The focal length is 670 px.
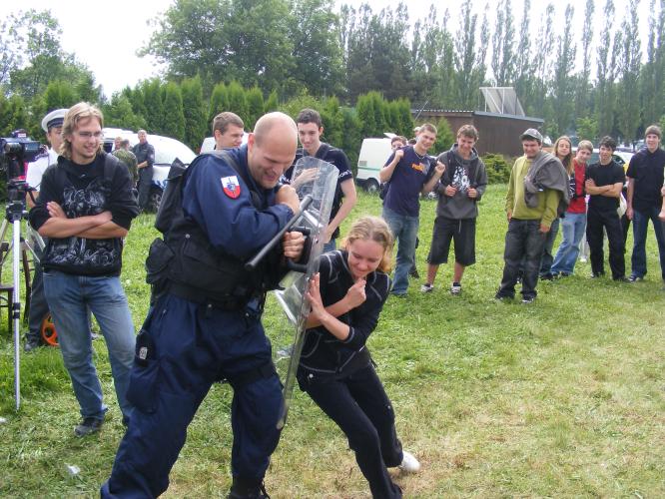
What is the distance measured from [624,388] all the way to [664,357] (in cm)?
107

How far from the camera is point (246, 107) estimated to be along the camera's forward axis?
25141 mm

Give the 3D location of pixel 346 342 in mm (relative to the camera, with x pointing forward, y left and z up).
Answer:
(3279, -71, -455)

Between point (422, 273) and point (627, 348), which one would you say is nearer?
point (627, 348)

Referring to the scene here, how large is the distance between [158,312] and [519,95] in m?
58.3

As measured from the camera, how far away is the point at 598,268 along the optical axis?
9891 mm

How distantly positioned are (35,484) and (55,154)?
9.69 ft

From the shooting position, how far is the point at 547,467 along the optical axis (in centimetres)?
399

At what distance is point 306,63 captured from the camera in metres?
58.2

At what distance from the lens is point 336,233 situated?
6340mm

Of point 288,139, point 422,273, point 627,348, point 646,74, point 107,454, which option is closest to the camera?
point 288,139

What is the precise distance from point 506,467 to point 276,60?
53.2m

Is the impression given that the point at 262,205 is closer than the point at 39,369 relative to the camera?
Yes

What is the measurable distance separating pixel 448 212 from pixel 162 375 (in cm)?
589

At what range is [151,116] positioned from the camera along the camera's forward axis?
22.8 meters

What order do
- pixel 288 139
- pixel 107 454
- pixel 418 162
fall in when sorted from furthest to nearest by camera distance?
pixel 418 162 → pixel 107 454 → pixel 288 139

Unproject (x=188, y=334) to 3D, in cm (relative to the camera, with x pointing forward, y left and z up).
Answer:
(280, 60, -36)

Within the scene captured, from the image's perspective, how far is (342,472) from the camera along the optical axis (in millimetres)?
3938

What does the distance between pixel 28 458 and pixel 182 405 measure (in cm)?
177

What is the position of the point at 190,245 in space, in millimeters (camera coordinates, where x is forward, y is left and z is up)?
(2783, 588, 19)

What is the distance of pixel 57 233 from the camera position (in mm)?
3898

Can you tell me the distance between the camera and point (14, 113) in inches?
725
